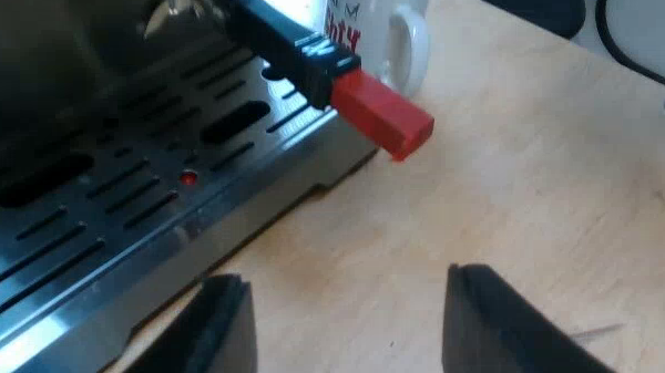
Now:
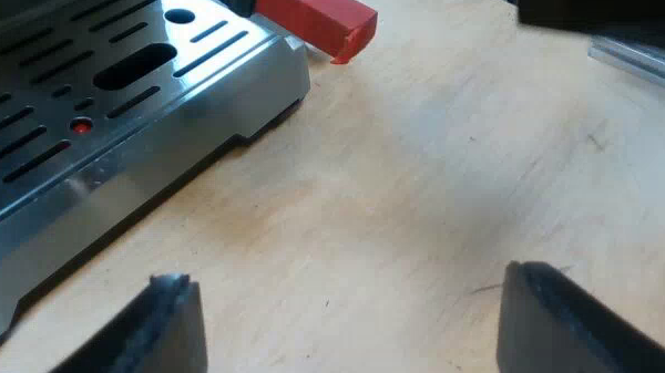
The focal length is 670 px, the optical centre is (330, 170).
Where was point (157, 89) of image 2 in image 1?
[252, 144]
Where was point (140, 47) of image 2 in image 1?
[239, 103]
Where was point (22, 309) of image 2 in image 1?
[133, 333]
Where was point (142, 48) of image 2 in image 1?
[241, 105]
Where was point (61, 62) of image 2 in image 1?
[172, 118]
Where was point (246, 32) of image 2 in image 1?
hidden
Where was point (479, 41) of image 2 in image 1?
[553, 90]
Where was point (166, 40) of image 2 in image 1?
[261, 97]
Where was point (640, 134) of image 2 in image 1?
out of view
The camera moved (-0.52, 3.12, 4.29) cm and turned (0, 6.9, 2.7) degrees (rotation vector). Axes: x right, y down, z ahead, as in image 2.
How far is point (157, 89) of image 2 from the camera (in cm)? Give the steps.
Match in image 1: (252, 144)
Lens distortion: small
Corrected for the turn = (252, 144) rotated by (0, -6.9, -2.7) degrees = (168, 149)
Disparity in y = 149 - 89 = 60 px
Pixels from centre = 149 - 170 = -21 px
Depth = (focal length * move down - pixels from centre * move ahead) / disparity = (670 * 3.12 - (-21) * 4.29) / 60 = (2090.4 - (-90.09)) / 60 = 2180.49 / 60 = 36.3 cm
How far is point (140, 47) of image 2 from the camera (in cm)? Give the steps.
Match in image 1: (239, 103)
Lens distortion: small
Corrected for the turn = (239, 103) rotated by (0, -6.9, -2.7) degrees = (152, 108)
Disparity in y = 108 - 47 = 61 px
Pixels from centre = 108 - 170 = -62 px
Depth = (focal length * move down - pixels from centre * move ahead) / disparity = (670 * 3.12 - (-62) * 4.29) / 61 = (2090.4 - (-265.98)) / 61 = 2356.38 / 61 = 38.6 cm
